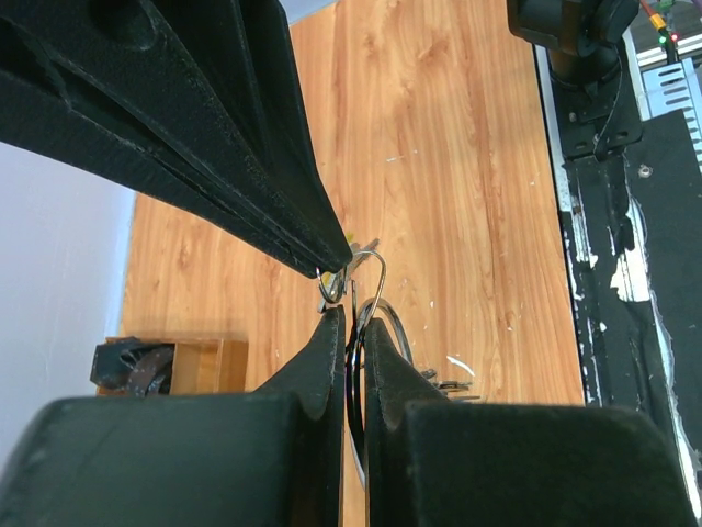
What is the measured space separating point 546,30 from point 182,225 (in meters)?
0.592

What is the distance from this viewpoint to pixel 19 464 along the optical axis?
31 mm

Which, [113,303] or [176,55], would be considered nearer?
[176,55]

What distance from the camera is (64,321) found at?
0.687 metres

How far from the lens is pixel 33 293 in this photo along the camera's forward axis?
0.653 m

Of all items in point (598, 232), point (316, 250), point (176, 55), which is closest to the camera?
point (176, 55)

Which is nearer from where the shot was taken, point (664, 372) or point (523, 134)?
point (664, 372)

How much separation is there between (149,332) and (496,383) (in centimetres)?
55.0

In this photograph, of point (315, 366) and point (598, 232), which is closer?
point (315, 366)

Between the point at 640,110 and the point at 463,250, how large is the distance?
214 mm

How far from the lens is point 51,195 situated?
69.4cm

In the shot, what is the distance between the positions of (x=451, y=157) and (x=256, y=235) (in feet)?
1.406

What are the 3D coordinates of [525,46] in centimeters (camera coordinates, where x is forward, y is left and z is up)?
(48.2, -19.1, 25.1)

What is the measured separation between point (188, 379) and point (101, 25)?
599mm

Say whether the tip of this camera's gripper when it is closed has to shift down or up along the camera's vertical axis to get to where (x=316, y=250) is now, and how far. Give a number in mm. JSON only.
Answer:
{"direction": "up", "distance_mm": 23}

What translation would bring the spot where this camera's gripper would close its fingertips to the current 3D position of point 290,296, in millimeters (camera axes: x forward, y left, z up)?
(421, 89, -21)

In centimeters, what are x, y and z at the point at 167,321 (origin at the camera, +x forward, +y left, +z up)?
(68.2, 30.5, -8.6)

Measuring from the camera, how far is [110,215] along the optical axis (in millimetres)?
777

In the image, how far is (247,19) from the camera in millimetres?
113

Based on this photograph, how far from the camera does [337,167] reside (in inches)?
22.75

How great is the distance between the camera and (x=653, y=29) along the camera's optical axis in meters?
0.417

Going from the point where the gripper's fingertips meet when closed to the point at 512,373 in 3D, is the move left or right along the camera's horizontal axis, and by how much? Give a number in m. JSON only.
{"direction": "right", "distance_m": 0.151}

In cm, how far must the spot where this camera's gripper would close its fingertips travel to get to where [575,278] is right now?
33.1

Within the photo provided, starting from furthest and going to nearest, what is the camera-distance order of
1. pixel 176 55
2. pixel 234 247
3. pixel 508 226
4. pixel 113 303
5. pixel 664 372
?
pixel 113 303
pixel 234 247
pixel 508 226
pixel 664 372
pixel 176 55

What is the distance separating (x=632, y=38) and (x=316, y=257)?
47.6cm

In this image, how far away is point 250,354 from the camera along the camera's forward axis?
583mm

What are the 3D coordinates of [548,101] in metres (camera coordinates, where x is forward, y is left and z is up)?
(0.455, -0.205, 0.178)
